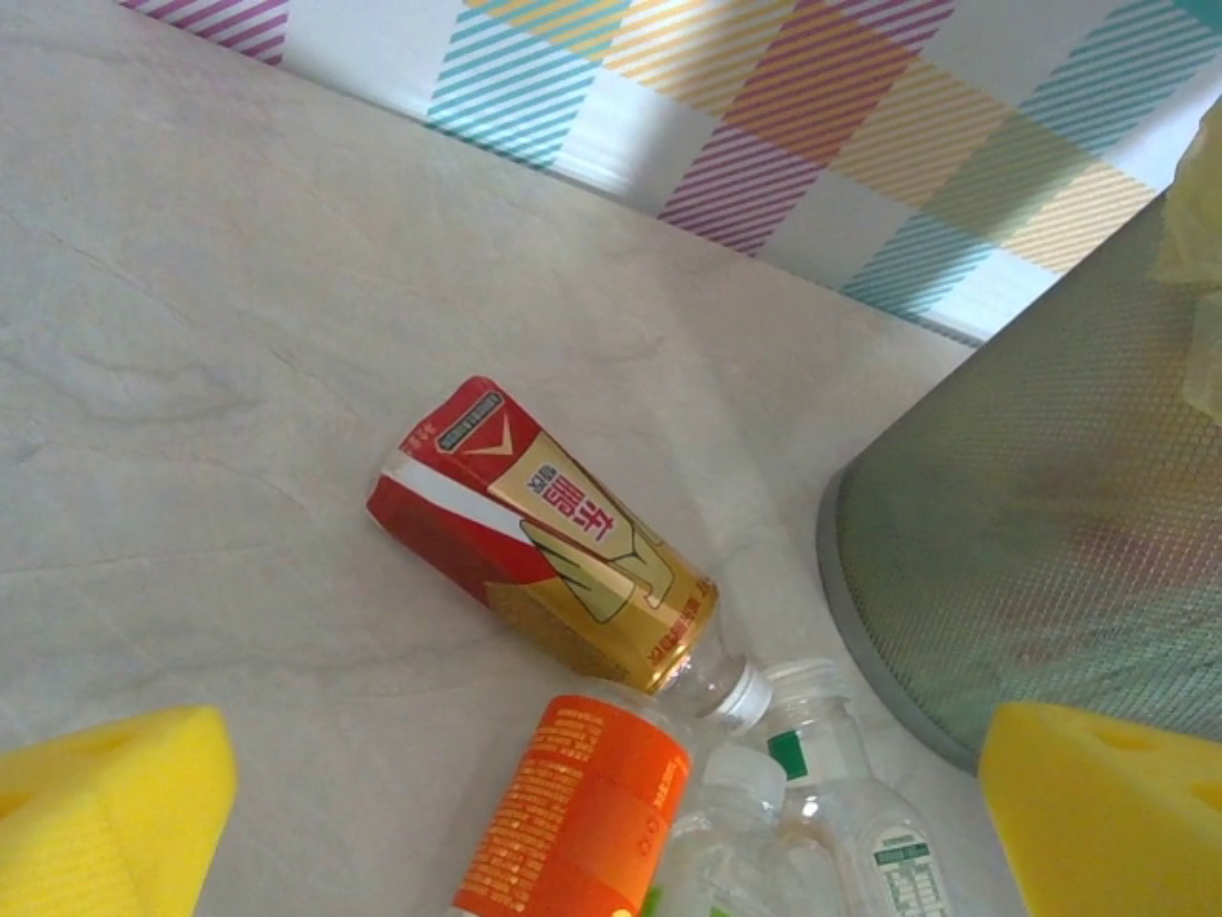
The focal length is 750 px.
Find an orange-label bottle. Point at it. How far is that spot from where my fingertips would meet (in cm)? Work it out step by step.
Where the fingertips would meet: at (606, 744), depth ~ 9.3 cm
Orange-label bottle: at (569, 849), depth ~ 23.2 cm
Ahead = object depth - fingertip depth = 23.2 - 9.3 = 13.9 cm
Right of the fingertips ~ -1.0 cm
Down from the fingertips ~ 8.5 cm
Distance = sqrt(ahead**2 + right**2 + down**2) = sqrt(13.9**2 + (-1.0)**2 + 8.5**2) = 16.3 cm
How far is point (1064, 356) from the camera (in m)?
0.311
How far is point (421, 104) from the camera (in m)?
0.468
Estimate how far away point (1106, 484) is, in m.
0.281
